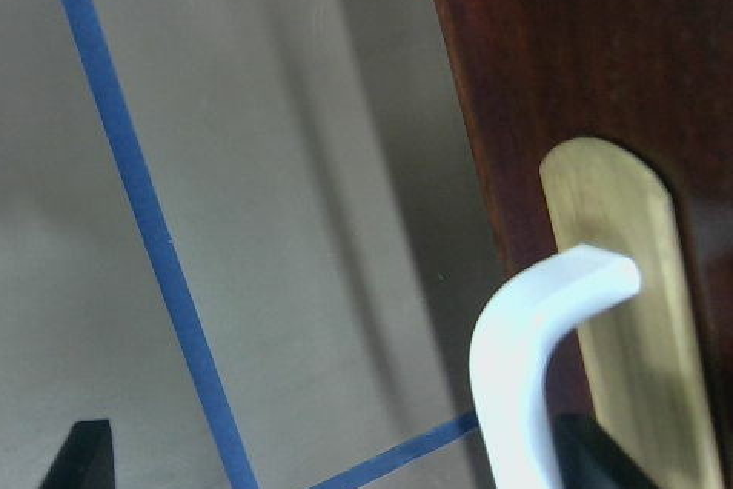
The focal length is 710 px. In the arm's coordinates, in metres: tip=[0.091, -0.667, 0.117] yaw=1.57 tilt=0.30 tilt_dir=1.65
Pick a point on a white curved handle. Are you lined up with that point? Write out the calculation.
White curved handle: pixel (584, 280)
Going straight down, the gripper lands at: (212, 300)
Offset right in the image ≈ 0.056 m
Offset up in the image ≈ 0.033 m
Image right, in the arm's axes = (cos(yaw), sin(yaw)) = (cos(1.57), sin(1.57)) = (0.001, 1.000)
Image up, in the arm's axes = (-sin(yaw), cos(yaw)) = (-1.000, 0.001)
Move = offset right · image right + offset up · image up = 0.056 · (0.001, 1.000) + 0.033 · (-1.000, 0.001) = (-0.033, 0.056) m
New position = tip + move = (0.091, -0.667) + (-0.033, 0.056) = (0.058, -0.611) m
Distance to move = √((-0.033)² + 0.056²) = 0.065 m
Lined up (within 0.02 m)? 0.065 ≥ 0.02, so no
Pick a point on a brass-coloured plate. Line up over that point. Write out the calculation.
Brass-coloured plate: pixel (609, 200)
Going straight down, the gripper lands at: (212, 300)
Offset right in the image ≈ 0.066 m
Offset up in the image ≈ 0.050 m
Image right, in the arm's axes = (cos(yaw), sin(yaw)) = (cos(1.57), sin(1.57)) = (0.001, 1.000)
Image up, in the arm's axes = (-sin(yaw), cos(yaw)) = (-1.000, 0.001)
Move = offset right · image right + offset up · image up = 0.066 · (0.001, 1.000) + 0.050 · (-1.000, 0.001) = (-0.050, 0.066) m
New position = tip + move = (0.091, -0.667) + (-0.050, 0.066) = (0.041, -0.601) m
Distance to move = √((-0.050)² + 0.066²) = 0.083 m
Lined up already (within 0.02 m)? 0.083 ≥ 0.02, so no
